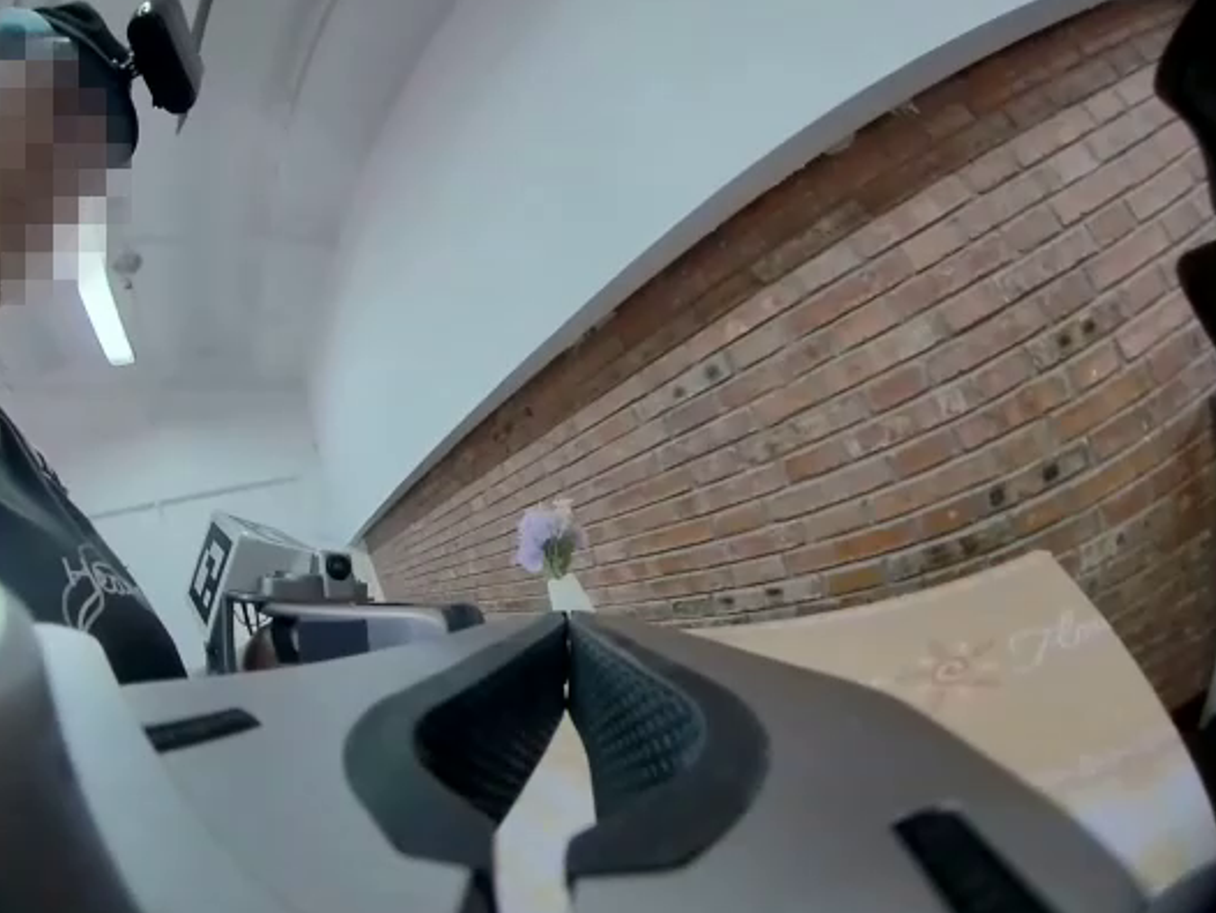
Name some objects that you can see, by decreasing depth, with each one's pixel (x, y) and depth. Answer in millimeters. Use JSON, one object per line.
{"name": "white vase", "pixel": [567, 592], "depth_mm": 585}
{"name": "purple flower", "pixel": [549, 537], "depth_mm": 573}

